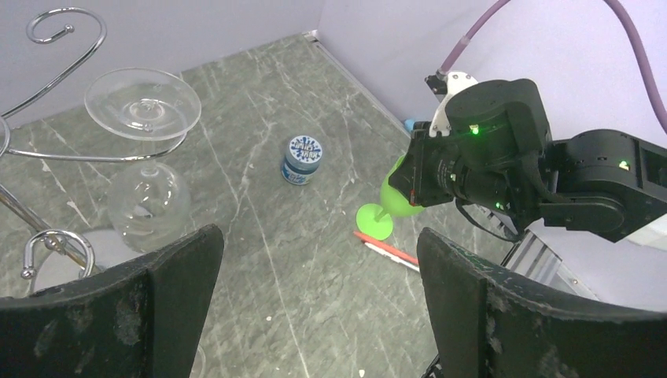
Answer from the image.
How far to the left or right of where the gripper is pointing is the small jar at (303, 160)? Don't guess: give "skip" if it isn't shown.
Measured sideways from the fingers, the position of the small jar at (303, 160) is 0.046 m to the left.
